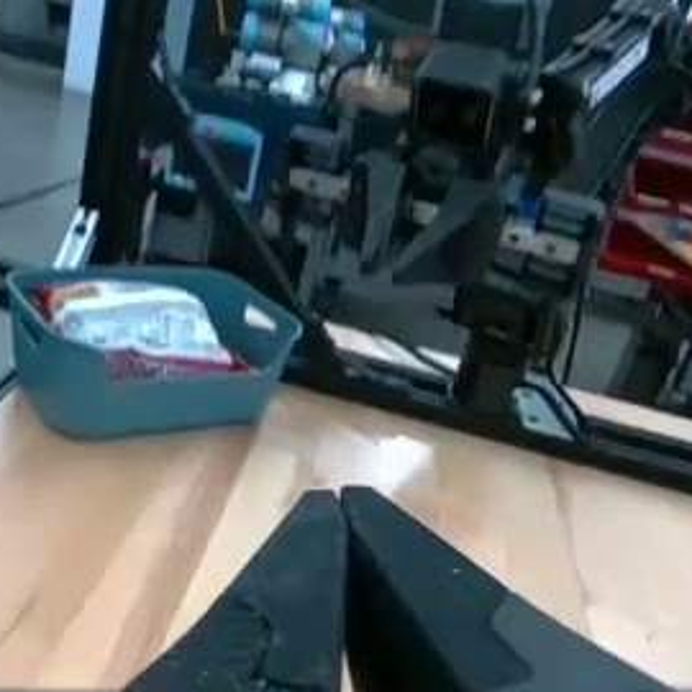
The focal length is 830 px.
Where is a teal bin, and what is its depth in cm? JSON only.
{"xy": [90, 408], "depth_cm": 56.0}
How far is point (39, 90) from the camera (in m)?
5.580
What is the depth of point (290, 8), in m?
2.612
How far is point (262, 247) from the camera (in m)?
0.699
